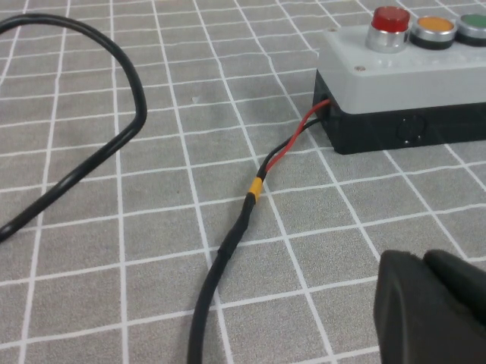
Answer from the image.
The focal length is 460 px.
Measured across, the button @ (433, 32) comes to 1.1 in.
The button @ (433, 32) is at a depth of 12.2 in.
